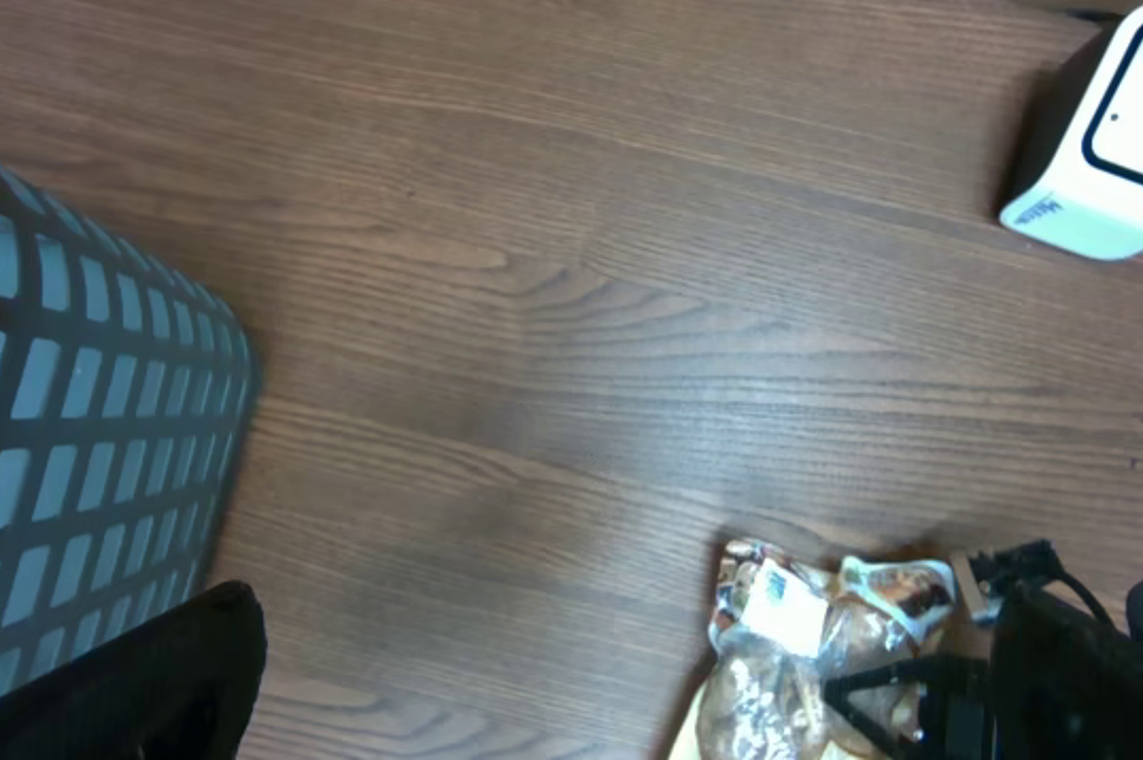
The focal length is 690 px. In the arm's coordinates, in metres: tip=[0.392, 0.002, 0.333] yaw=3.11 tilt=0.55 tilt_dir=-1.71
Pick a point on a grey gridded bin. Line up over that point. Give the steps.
Grey gridded bin: at (96, 374)
Where the gripper would land: (577, 481)
Offset right in the image ≈ -0.177 m
Offset up in the image ≈ 0.046 m
Image right, in the arm's axes = (cos(yaw), sin(yaw)) = (cos(3.11), sin(3.11)) = (-1.000, 0.032)
Image up, in the arm's axes = (-sin(yaw), cos(yaw)) = (-0.032, -1.000)
Move = offset right × image right + offset up × image up = -0.177 × (-1.000, 0.032) + 0.046 × (-0.032, -1.000) = (0.176, -0.052) m
Goal = tip + move = (0.392, 0.002) + (0.176, -0.052) = (0.568, -0.050) m
Distance to move = √(0.176² + (-0.052)²) = 0.184 m
Lined up to begin with (within 0.02 m)? 0.184 ≥ 0.02, so no
